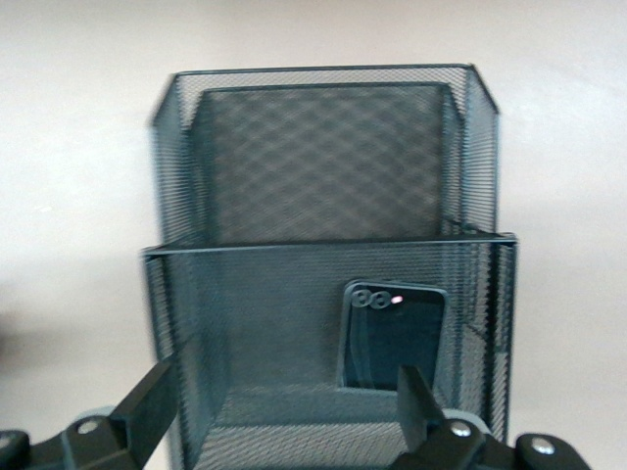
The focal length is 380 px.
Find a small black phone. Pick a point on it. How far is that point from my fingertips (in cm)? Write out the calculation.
Where the fingertips would meet: at (291, 374), depth ~ 16.4 cm
Small black phone: at (393, 320), depth ~ 26.9 cm
Ahead = object depth - fingertip depth = 26.9 - 16.4 = 10.5 cm
Right of the fingertips ~ 6.6 cm
Down from the fingertips ~ 0.0 cm
Straight-line distance = sqrt(ahead**2 + right**2 + down**2) = sqrt(10.5**2 + 6.6**2 + 0.0**2) = 12.4 cm
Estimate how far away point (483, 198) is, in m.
0.288
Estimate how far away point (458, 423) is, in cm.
10.7
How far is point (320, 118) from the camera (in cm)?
38.1
